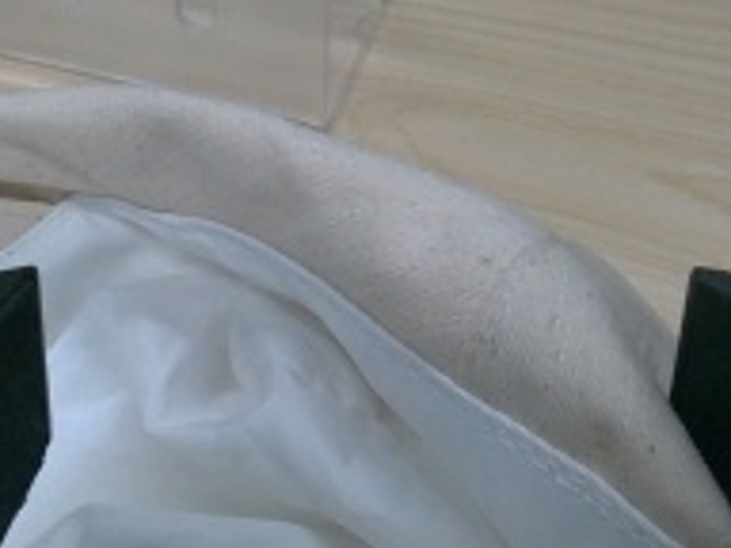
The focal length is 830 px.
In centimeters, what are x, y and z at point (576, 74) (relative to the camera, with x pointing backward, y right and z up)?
(-24.6, 6.1, 5.8)

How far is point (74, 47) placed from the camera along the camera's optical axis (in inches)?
8.99

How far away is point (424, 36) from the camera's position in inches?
9.93

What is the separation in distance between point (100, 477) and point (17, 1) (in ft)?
0.456

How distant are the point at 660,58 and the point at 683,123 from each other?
0.025m

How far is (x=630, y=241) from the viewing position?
0.700 ft

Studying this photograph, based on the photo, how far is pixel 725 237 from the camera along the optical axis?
0.215 meters

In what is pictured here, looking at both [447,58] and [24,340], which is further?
[447,58]

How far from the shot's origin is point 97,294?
0.166 m

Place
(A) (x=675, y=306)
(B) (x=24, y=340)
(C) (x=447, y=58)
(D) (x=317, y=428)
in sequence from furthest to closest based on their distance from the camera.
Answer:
(C) (x=447, y=58) > (A) (x=675, y=306) > (D) (x=317, y=428) > (B) (x=24, y=340)

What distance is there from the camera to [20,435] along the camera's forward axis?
0.087 metres

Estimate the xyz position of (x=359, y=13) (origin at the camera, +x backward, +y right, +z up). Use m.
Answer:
(-0.255, -0.002, 0.081)

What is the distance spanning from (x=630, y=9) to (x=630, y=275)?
0.101 meters

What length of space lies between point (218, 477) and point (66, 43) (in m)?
0.140

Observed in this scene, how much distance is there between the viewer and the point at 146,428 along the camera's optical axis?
0.157 meters

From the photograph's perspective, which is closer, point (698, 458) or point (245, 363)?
point (698, 458)

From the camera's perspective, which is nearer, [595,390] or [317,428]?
[595,390]

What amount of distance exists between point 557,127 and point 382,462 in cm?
12.9

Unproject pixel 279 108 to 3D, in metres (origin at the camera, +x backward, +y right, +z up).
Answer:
(-0.226, -0.024, 0.046)

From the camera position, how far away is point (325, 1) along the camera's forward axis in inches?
7.56

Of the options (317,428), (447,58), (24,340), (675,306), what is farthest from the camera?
(447,58)

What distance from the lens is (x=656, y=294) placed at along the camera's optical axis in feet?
0.672

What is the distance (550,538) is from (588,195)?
13.8 centimetres
